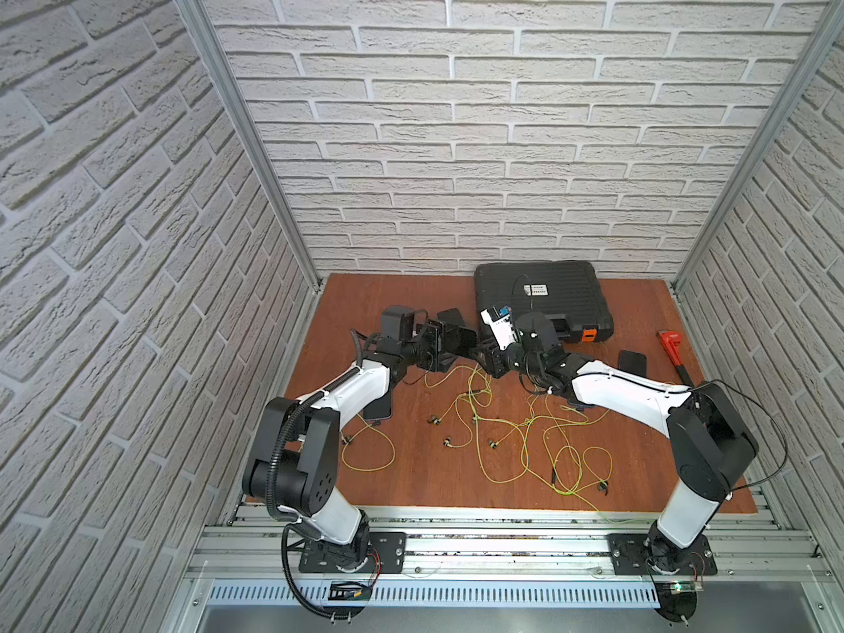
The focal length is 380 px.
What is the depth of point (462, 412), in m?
0.950
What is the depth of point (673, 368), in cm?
103.4
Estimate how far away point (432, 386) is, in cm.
97.4
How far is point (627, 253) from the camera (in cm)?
119.3
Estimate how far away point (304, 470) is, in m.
0.454
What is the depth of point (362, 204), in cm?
106.0
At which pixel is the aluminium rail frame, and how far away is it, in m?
(577, 542), 0.788 m
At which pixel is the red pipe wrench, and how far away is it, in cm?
(671, 339), 107.7 cm
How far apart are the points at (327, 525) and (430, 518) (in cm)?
32.2
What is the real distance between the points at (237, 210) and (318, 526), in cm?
70.7
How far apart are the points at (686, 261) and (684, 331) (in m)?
0.233
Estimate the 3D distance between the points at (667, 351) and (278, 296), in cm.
109.0
